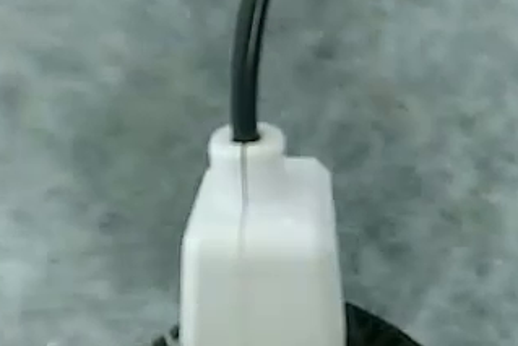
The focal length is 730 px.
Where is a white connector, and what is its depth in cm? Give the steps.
Pixel: (262, 293)
Edge pixels: (181, 328), (345, 328)
Size in pixels = 345 - 181 = 164 px
True size ≈ 2.4 cm
Depth = focal length · true size / size in pixels = 730 · 2.4 / 164 = 10.7 cm
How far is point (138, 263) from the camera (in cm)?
14.6
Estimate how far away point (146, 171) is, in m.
0.144
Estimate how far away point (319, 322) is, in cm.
10.7
